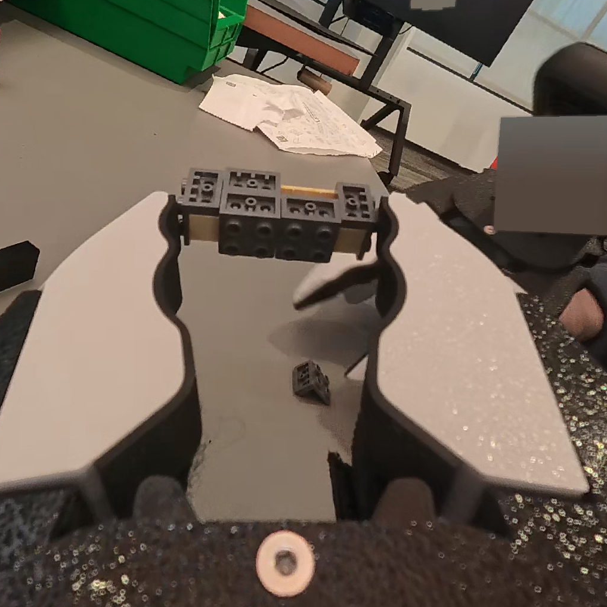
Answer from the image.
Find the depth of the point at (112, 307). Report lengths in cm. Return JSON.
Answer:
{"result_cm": 8.7}
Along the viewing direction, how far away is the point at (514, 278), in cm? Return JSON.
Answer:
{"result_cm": 23.9}
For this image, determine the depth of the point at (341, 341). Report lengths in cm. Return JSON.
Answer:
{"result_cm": 28.2}
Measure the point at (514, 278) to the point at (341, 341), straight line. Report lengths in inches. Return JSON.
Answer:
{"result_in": 3.8}
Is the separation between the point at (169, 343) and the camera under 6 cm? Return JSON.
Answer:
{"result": false}
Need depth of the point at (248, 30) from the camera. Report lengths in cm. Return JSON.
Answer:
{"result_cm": 72.0}
